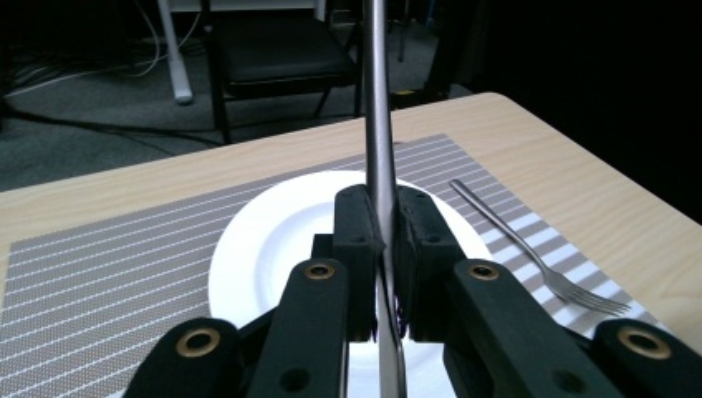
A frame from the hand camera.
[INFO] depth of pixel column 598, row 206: 40cm
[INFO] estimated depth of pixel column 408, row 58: 210cm
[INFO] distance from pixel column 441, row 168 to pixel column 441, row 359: 23cm
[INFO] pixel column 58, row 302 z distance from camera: 25cm
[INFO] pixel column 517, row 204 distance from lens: 39cm
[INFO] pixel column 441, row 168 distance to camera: 41cm
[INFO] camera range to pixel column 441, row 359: 23cm
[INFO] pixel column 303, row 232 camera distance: 30cm
